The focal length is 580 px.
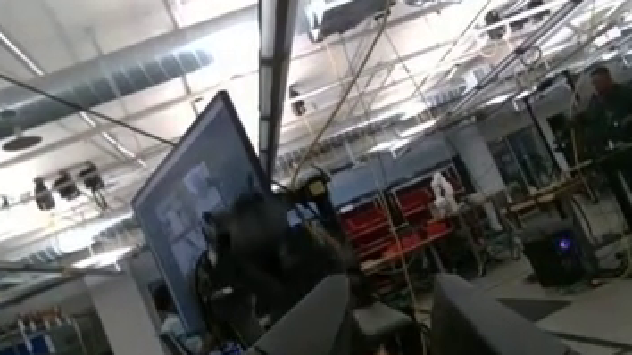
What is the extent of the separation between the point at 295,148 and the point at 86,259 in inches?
82.06

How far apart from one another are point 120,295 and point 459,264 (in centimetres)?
293.8

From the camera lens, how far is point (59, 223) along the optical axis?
5.083m

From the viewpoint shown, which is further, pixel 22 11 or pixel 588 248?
pixel 588 248

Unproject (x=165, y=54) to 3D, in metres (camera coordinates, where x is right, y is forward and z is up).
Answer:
(-0.965, 3.795, 0.788)

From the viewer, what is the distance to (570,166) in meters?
4.673

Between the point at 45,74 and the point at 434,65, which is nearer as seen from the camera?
the point at 45,74

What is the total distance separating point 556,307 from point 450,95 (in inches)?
84.23

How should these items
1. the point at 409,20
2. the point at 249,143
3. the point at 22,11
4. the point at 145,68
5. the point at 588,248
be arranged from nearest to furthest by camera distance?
1. the point at 249,143
2. the point at 22,11
3. the point at 145,68
4. the point at 588,248
5. the point at 409,20

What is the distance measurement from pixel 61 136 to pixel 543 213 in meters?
4.004

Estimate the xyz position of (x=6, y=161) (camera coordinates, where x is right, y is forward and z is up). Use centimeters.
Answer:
(-241.1, 459.5, 12.2)

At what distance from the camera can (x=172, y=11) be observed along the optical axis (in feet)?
12.326

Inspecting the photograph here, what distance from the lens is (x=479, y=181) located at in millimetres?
5207

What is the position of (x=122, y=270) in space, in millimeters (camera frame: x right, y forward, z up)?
(-1654, 4985, -798)

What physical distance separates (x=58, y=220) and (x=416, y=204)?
10.301 ft

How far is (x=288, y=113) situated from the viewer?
5183 millimetres

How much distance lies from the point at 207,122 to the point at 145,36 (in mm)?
3019

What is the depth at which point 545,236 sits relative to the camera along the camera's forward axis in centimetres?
451.4

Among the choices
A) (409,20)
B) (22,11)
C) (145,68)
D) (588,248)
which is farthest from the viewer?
(409,20)

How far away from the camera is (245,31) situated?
3866 millimetres

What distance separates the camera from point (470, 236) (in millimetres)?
5018

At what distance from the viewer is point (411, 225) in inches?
198.93

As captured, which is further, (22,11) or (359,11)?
(359,11)
